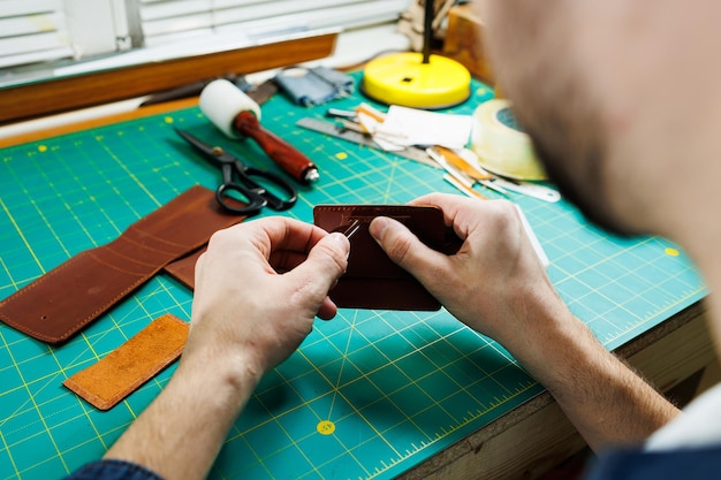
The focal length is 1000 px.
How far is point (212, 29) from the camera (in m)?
1.479
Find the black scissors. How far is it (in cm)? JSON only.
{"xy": [243, 181], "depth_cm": 123.7}
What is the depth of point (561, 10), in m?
0.735
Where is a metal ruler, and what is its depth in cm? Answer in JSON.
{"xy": [363, 139], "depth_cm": 134.8}
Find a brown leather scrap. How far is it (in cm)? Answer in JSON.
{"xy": [131, 363], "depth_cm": 99.0}
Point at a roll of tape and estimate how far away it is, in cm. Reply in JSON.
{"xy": [503, 143], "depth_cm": 127.6}
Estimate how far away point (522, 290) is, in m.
1.004
